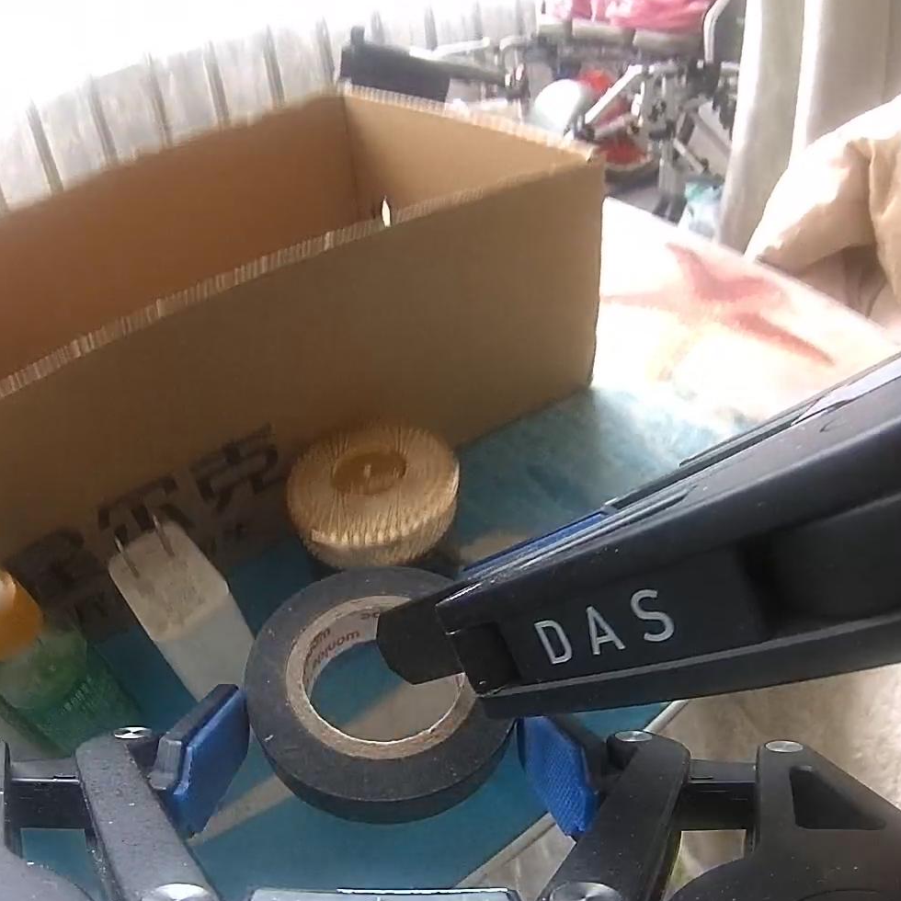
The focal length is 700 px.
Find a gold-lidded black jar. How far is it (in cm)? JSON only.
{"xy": [373, 497], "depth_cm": 21.9}
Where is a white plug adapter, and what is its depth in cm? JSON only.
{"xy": [183, 615], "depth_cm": 19.8}
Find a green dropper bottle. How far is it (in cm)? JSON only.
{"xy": [22, 652], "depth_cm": 18.1}
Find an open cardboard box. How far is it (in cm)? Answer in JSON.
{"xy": [215, 367], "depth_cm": 21.1}
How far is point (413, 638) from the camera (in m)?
0.12
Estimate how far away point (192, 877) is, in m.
0.07
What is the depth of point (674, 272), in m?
0.37
